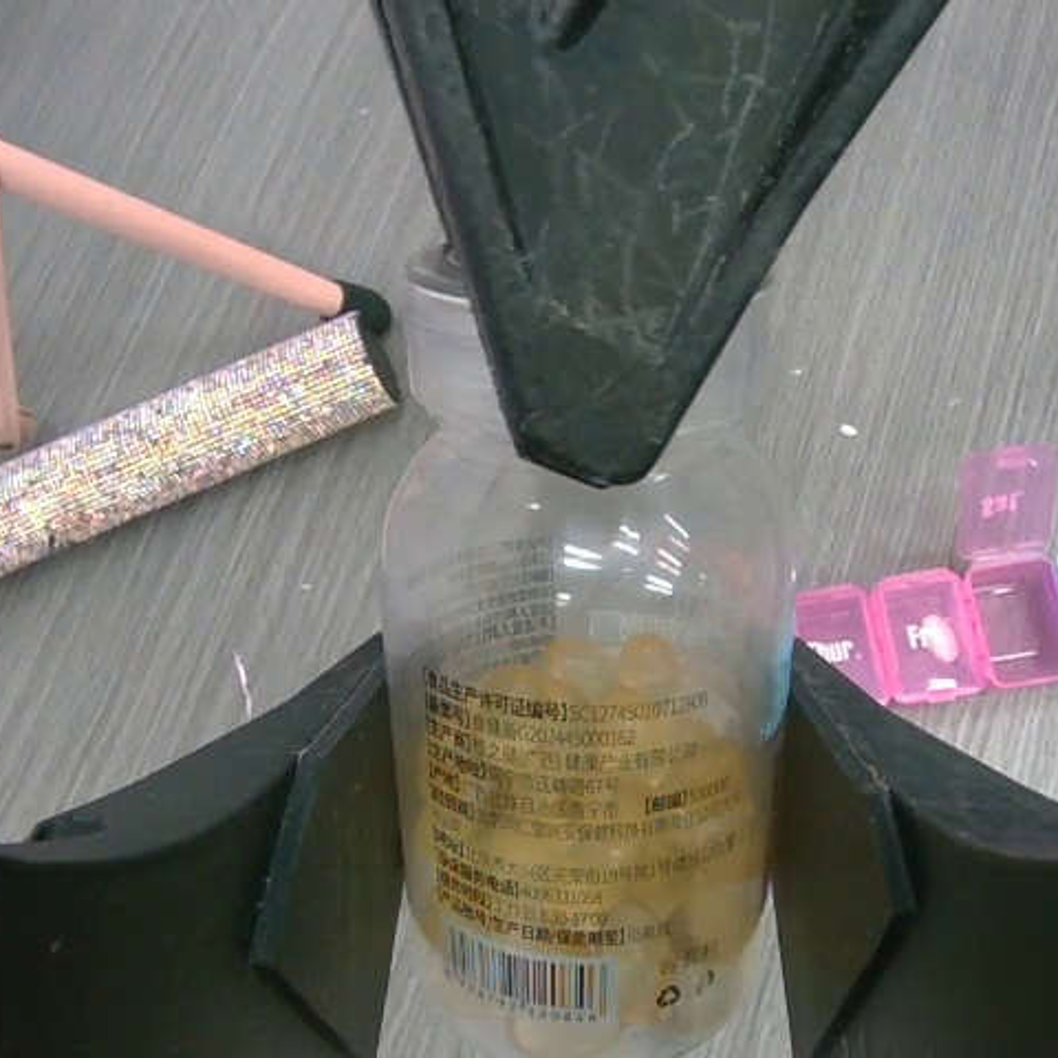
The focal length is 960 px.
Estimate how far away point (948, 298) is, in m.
0.348
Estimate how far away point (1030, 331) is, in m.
0.338
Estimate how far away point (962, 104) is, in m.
0.370
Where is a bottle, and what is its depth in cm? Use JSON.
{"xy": [585, 605], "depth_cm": 9.7}
